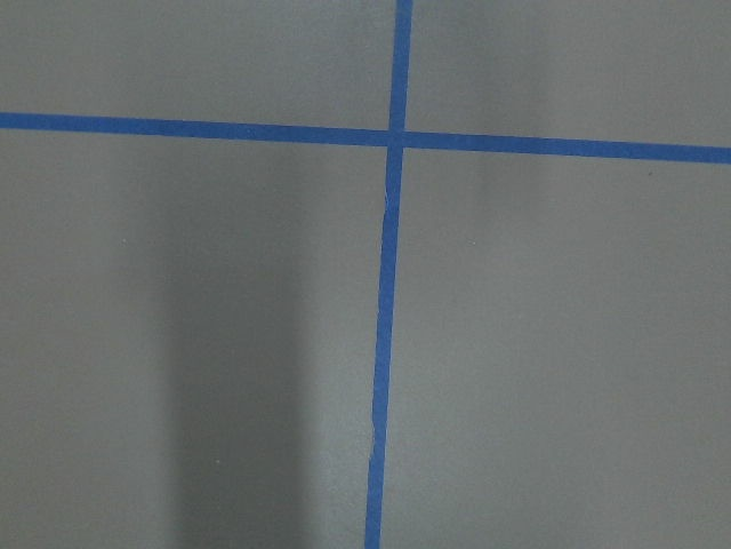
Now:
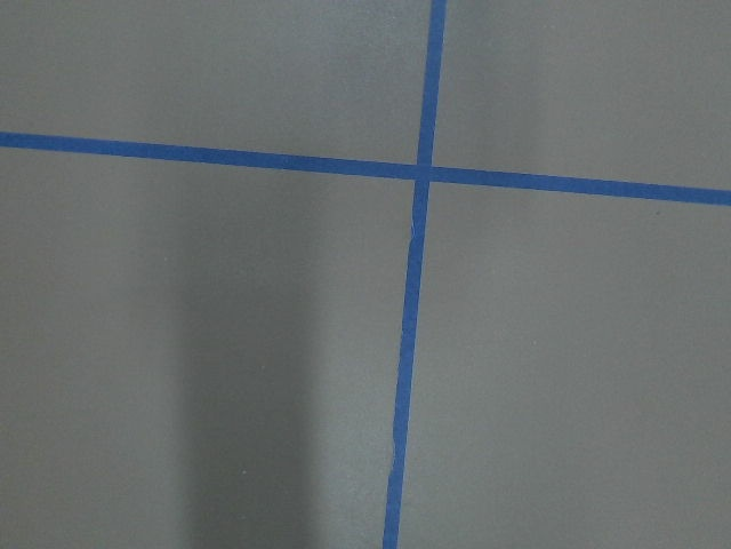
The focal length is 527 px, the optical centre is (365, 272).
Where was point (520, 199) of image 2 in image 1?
[501, 164]
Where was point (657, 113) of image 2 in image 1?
[647, 66]
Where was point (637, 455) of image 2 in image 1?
[631, 433]
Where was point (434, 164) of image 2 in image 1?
[407, 128]
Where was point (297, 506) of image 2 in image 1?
[275, 494]
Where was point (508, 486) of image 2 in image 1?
[495, 468]
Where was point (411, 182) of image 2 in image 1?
[384, 149]
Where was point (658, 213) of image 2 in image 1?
[650, 174]
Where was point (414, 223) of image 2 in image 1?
[387, 193]
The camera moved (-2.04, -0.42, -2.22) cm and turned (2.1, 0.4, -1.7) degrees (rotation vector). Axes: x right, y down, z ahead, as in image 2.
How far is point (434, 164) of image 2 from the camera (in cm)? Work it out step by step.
Same point in image 1: (407, 128)
Lens distortion: small
With the camera's turn undone = (407, 128) rotated by (-2.1, -0.4, 1.7) degrees = (407, 150)
Disparity in x = 407 - 434 = -27 px
Pixels from centre = 407 - 365 = 42 px
Depth = (focal length * move right - pixels from centre * move ahead) / disparity = (527 * (-2.04) - 42 * (-2.22)) / (-27) = (-1075.08 - (-93.24)) / (-27) = -981.84 / (-27) = 36.4 cm
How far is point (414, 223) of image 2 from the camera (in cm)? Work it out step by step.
Same point in image 1: (387, 193)
Lens distortion: small
With the camera's turn undone = (387, 193) rotated by (-2.1, -0.4, 1.7) degrees = (385, 213)
Disparity in x = 385 - 414 = -29 px
Pixels from centre = 385 - 365 = 20 px
Depth = (focal length * move right - pixels from centre * move ahead) / disparity = (527 * (-2.04) - 20 * (-2.22)) / (-29) = (-1075.08 - (-44.4)) / (-29) = -1030.68 / (-29) = 35.5 cm
